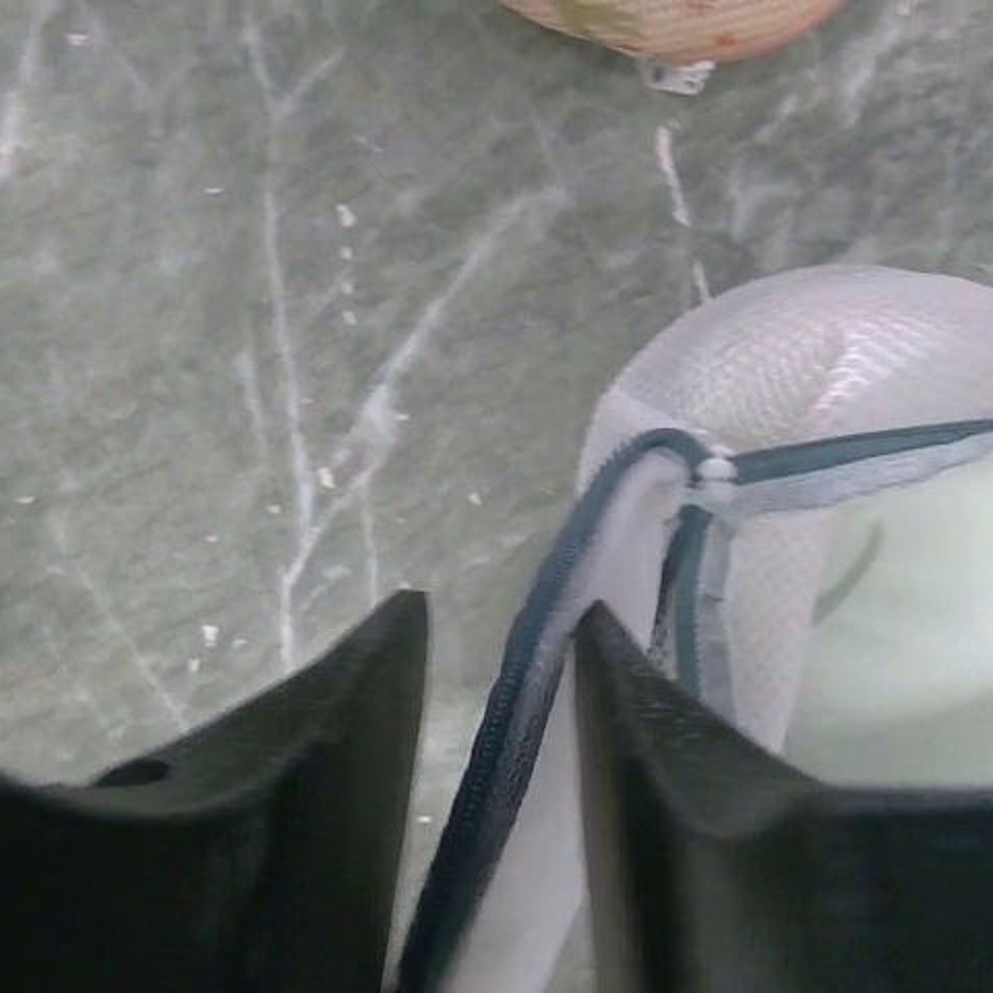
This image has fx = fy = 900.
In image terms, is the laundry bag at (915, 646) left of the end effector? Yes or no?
No
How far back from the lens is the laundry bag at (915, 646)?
9.6 in
